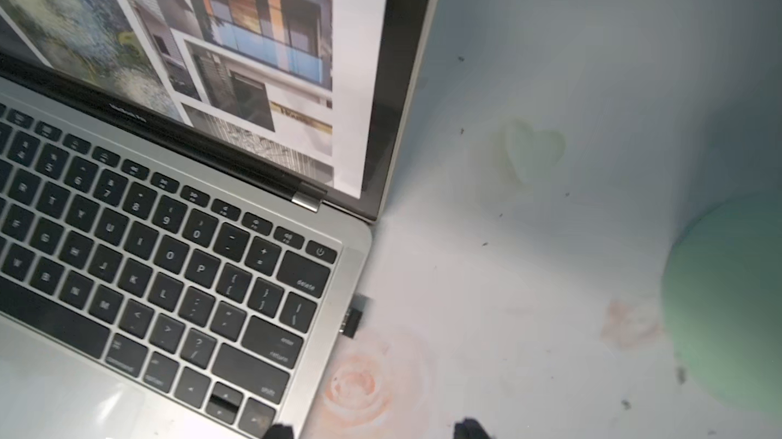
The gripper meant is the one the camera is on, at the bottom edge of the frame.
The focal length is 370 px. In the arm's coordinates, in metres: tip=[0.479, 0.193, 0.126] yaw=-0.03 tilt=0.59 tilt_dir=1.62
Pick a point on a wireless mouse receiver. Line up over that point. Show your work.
Wireless mouse receiver: pixel (357, 316)
Where the gripper would land: (376, 351)
Error right in the picture ≈ -0.010 m
Error up in the picture ≈ 0.018 m
Picture right, in the arm's axes = (cos(yaw), sin(yaw)) = (cos(-0.03), sin(-0.03)) = (1.000, -0.030)
Picture up, in the arm's axes = (-sin(yaw), cos(yaw)) = (0.030, 1.000)
Move = error right × picture right + error up × picture up = -0.010 × (1.000, -0.030) + 0.018 × (0.030, 1.000) = (-0.009, 0.018) m
Goal = tip + move = (0.479, 0.193) + (-0.009, 0.018) = (0.470, 0.211) m
Distance to move = √((-0.009)² + 0.018²) = 0.02012 m
Lined up to begin with (within 0.02 m)? 0.02012 ≥ 0.02, so no
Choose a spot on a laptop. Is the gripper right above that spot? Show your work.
Laptop: pixel (6, 385)
Where the gripper would land: (376, 351)
Error right in the picture ≈ -0.206 m
Error up in the picture ≈ -0.020 m
Picture right, in the arm's axes = (cos(yaw), sin(yaw)) = (cos(-0.03), sin(-0.03)) = (1.000, -0.030)
Picture up, in the arm's axes = (-sin(yaw), cos(yaw)) = (0.030, 1.000)
Move = error right × picture right + error up × picture up = -0.206 × (1.000, -0.030) + (-0.020) × (0.030, 1.000) = (-0.207, -0.014) m
Goal = tip + move = (0.479, 0.193) + (-0.207, -0.014) = (0.272, 0.179) m
Distance to move = √((-0.207)² + (-0.014)²) = 0.207 m
Lined up (within 0.02 m)? 0.207 ≥ 0.02, so no
